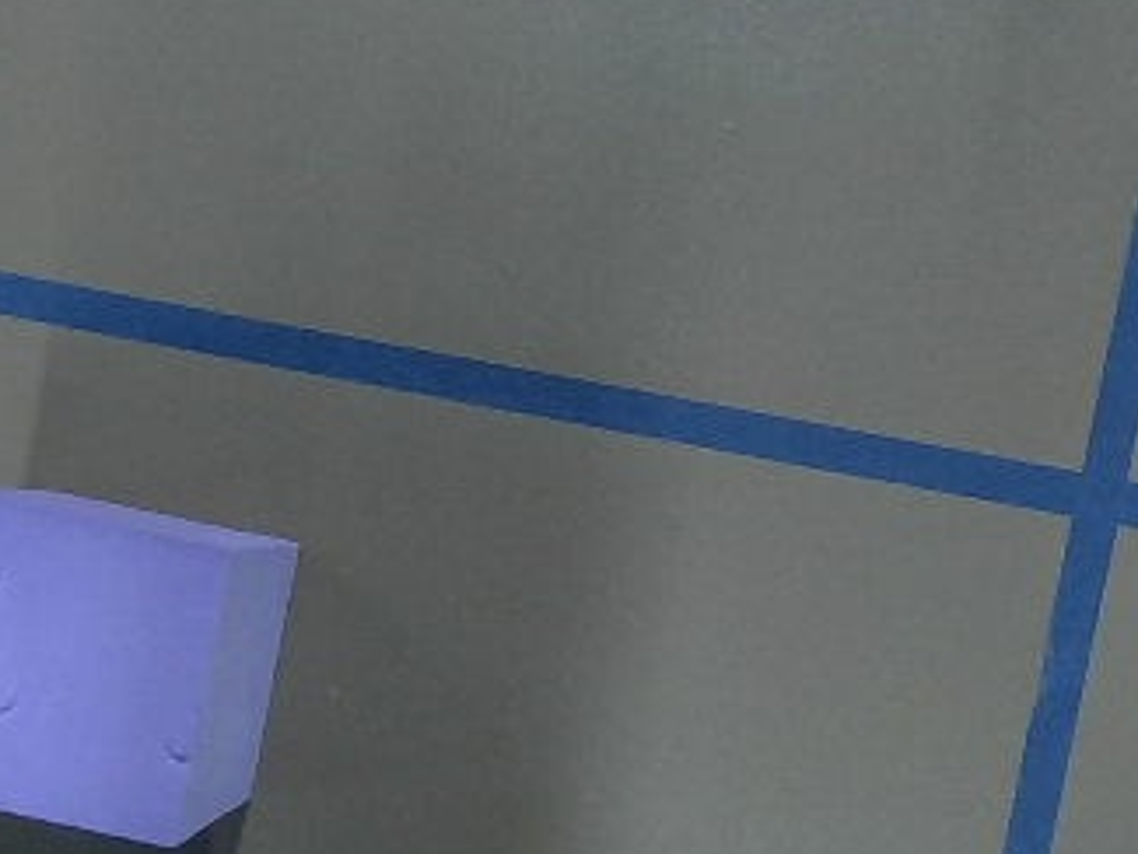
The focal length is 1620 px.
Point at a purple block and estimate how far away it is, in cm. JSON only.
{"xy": [89, 642], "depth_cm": 31.5}
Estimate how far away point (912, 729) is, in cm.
36.1
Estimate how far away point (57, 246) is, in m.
0.376
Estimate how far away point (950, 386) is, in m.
0.359
